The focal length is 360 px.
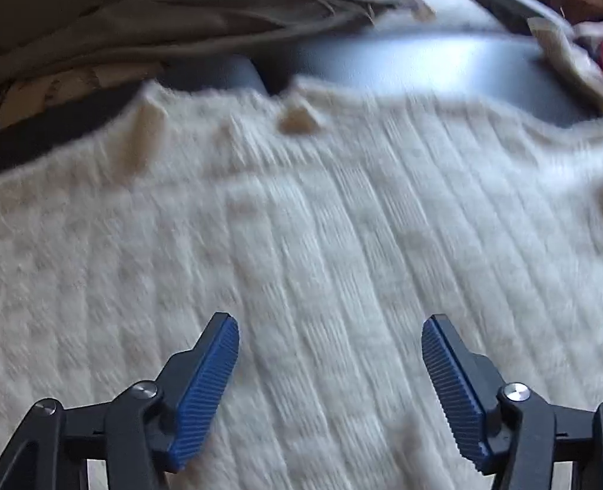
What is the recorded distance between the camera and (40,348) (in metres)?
0.134

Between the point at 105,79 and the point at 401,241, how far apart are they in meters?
0.527

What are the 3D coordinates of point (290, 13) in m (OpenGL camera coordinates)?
(-0.025, 0.391, -0.531)

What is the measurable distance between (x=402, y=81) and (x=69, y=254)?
274 mm

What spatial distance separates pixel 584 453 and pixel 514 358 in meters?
0.074

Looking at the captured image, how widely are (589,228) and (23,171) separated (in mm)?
361

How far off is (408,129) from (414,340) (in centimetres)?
12.9

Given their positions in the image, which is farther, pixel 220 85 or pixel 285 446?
pixel 220 85

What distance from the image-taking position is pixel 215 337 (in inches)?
4.16

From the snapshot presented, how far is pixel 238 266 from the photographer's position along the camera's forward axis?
15.3 cm

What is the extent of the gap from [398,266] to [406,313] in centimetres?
2.2

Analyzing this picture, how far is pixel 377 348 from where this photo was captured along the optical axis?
0.454ft

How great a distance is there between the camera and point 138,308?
0.144 meters

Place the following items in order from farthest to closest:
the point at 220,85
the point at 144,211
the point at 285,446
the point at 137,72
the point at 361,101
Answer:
the point at 137,72
the point at 220,85
the point at 361,101
the point at 144,211
the point at 285,446

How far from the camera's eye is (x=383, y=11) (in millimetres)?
558

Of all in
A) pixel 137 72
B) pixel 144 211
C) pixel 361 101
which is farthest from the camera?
pixel 137 72

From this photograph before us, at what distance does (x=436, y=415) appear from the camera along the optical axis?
0.400ft

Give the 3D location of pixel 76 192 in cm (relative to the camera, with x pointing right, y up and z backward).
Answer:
(-13.7, 3.0, -18.9)

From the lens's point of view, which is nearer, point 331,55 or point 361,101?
point 361,101

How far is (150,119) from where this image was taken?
203mm

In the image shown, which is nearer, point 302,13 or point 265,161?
point 265,161

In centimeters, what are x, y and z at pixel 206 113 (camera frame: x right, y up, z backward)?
(-6.1, 8.2, -21.5)

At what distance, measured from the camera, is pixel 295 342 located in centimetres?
13.9
